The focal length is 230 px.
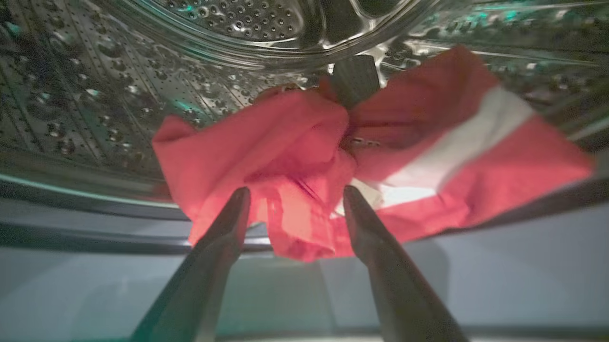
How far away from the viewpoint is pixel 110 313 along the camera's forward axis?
0.453ft

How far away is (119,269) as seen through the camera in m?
0.15

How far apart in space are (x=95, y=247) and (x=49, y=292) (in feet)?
0.11

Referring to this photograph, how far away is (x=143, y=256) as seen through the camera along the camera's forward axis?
0.535 feet

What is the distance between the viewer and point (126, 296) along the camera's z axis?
0.15 meters

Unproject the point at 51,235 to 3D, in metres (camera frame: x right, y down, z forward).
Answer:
(-0.163, 0.036, 0.142)

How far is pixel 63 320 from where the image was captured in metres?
0.12

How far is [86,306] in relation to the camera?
5.28 inches

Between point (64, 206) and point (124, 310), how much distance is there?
8.3 centimetres

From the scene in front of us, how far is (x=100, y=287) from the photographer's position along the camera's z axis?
0.467 feet

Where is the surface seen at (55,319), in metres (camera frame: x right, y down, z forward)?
(-0.143, 0.080, 0.123)

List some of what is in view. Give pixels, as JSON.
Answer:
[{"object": "red jersey", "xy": [285, 143]}]

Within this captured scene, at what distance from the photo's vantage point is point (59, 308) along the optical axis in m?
0.13
